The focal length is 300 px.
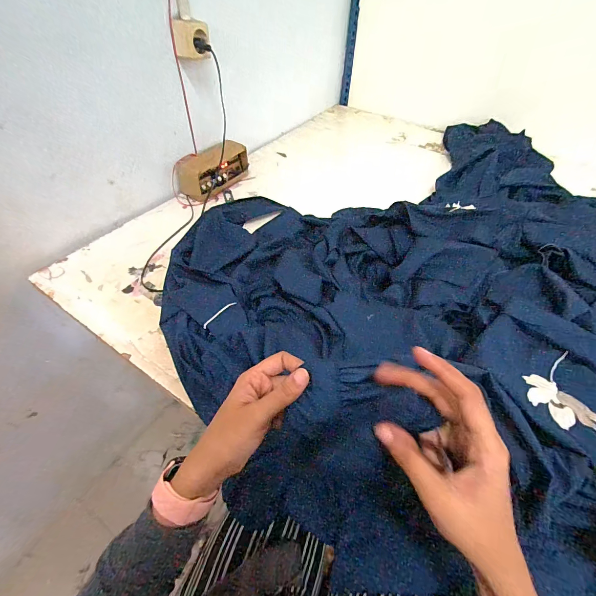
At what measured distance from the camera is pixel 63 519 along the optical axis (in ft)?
2.981

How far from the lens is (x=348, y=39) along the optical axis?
103.0cm

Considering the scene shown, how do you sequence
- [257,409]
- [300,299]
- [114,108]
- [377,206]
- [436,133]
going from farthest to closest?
[436,133] → [377,206] → [114,108] → [300,299] → [257,409]

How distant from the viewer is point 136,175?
66.4 centimetres

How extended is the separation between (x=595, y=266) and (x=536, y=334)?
184 mm

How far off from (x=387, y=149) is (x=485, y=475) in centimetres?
98.7

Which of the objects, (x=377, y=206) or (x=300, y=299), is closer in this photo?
(x=300, y=299)

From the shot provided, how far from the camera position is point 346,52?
3.498 feet

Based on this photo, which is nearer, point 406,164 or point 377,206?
point 377,206

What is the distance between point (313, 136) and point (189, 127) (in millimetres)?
447

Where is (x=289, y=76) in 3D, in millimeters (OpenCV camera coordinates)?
(-31, -770, 1052)

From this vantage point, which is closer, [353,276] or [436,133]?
[353,276]

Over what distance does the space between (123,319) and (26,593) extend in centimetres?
97.8

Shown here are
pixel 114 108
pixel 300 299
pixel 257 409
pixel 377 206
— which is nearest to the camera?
pixel 257 409

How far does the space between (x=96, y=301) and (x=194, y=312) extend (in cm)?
23.0

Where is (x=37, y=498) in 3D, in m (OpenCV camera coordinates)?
(-0.718, 0.554, 0.835)

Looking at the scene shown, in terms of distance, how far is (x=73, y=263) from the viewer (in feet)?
1.929

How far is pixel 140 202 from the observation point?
2.308ft

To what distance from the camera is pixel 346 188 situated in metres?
0.824

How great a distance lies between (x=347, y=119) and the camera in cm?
109.6

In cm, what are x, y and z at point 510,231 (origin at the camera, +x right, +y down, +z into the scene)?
(39.1, -12.2, 55.8)

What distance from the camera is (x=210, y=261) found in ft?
1.732

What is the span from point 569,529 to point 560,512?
0.017 metres
